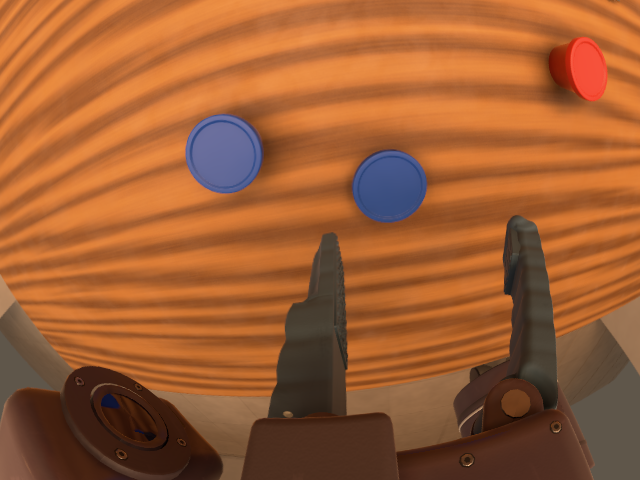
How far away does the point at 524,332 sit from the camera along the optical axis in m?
0.087

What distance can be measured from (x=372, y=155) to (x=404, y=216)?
0.253ft

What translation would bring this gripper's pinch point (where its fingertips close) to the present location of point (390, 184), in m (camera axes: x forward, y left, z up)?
(0.078, -0.058, 0.067)

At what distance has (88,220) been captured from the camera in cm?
32.2

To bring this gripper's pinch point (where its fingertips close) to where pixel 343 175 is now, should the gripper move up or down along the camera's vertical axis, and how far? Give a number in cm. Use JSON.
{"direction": "up", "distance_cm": 7.8}

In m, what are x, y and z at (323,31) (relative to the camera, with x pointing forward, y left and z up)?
(0.216, -0.003, 0.198)

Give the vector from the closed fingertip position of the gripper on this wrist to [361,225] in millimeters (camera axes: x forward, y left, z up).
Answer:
(118, -33, 26)

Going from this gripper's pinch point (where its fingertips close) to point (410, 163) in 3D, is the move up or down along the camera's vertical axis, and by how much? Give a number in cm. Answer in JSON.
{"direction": "up", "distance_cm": 8.7}

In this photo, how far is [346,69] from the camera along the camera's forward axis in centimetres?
23.5

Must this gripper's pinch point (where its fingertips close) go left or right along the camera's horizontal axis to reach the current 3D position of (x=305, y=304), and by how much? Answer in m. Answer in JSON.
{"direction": "left", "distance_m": 0.022}

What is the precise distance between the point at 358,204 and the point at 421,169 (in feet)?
0.250

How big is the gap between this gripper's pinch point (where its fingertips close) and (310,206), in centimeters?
12.0

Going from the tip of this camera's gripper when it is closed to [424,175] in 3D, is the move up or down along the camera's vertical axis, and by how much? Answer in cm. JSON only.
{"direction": "up", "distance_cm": 7.6}

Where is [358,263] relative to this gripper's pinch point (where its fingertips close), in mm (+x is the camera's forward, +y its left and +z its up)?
(145, -33, -20)

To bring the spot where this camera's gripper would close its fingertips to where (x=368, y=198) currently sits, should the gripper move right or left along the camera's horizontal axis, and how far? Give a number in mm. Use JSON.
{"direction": "right", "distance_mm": 36}

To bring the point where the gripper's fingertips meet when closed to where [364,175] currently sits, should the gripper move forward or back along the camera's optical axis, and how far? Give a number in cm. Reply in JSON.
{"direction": "forward", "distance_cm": 7.4}

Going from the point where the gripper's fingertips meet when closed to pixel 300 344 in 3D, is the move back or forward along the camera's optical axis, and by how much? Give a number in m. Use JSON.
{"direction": "back", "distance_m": 0.094}

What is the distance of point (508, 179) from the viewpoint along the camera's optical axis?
28.4 centimetres

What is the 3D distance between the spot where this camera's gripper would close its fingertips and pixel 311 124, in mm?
141

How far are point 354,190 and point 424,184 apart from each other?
75 millimetres
